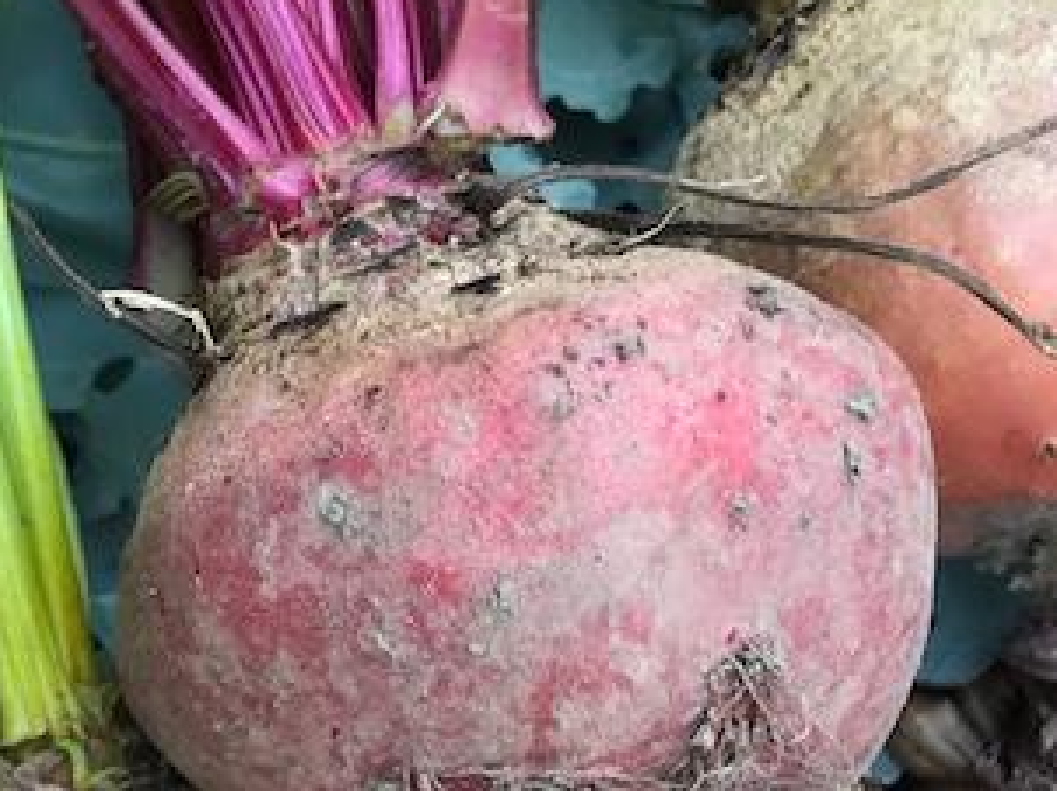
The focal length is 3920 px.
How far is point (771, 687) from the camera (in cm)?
34.3
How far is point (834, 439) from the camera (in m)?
0.347
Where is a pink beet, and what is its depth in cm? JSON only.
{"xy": [526, 558], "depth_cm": 33.8}
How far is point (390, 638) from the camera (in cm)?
34.1
